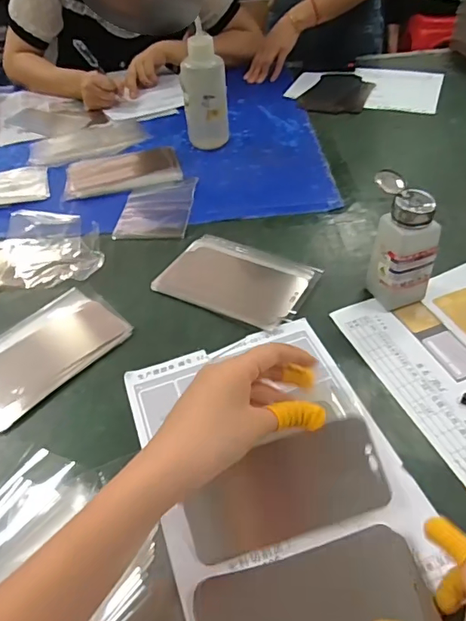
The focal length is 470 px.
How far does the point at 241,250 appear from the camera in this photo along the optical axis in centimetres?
62.6

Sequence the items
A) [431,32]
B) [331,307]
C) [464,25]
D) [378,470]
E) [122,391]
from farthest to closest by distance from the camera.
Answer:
[431,32] → [464,25] → [331,307] → [122,391] → [378,470]

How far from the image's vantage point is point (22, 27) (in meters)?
1.023

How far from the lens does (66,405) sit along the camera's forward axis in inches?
18.53

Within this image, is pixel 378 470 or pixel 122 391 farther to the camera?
pixel 122 391

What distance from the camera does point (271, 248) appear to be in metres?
0.624

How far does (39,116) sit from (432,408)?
121.6cm

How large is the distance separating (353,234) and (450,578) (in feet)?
1.352

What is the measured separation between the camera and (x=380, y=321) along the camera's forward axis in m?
0.529

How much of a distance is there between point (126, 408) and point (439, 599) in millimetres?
303

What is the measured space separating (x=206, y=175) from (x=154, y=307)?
0.303m

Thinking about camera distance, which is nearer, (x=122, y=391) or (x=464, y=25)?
(x=122, y=391)

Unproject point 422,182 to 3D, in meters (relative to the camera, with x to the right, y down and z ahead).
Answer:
(0.288, -0.195, 0.722)

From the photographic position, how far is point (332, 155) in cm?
78.3

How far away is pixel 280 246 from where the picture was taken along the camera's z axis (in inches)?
24.56

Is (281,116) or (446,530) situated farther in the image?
(281,116)

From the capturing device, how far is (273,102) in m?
0.952

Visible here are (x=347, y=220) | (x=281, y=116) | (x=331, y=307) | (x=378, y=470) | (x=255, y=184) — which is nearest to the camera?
(x=378, y=470)

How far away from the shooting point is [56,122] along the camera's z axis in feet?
4.176

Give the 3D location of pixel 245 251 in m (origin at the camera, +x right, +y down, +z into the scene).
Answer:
(0.016, -0.078, 0.624)

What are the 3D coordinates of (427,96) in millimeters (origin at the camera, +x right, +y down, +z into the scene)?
(377, -414, 919)

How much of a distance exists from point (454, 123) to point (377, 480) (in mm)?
724

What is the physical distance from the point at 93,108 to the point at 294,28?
0.450 metres
